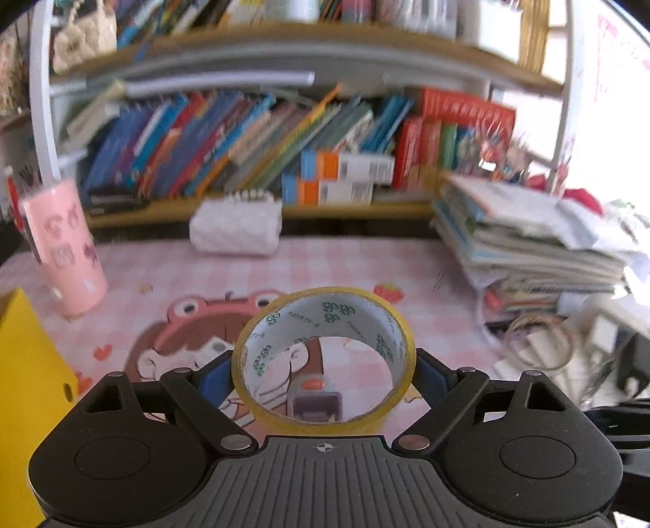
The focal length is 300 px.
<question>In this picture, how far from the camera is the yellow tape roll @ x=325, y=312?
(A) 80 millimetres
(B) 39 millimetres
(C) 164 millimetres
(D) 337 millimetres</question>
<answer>C</answer>
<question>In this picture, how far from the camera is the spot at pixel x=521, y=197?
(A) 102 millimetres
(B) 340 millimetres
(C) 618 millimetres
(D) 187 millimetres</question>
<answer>B</answer>
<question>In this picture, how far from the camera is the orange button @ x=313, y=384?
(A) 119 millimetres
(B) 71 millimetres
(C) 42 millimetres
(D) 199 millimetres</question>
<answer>D</answer>
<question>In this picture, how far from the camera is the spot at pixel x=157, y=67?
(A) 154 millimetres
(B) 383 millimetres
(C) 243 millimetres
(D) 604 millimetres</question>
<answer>B</answer>
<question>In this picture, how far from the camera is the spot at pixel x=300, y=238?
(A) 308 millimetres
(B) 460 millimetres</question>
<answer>B</answer>
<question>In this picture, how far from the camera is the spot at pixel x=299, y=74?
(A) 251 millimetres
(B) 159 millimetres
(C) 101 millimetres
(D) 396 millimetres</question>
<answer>D</answer>
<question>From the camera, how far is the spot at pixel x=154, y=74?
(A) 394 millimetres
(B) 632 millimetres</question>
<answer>A</answer>
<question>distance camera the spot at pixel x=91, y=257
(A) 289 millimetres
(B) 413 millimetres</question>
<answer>A</answer>
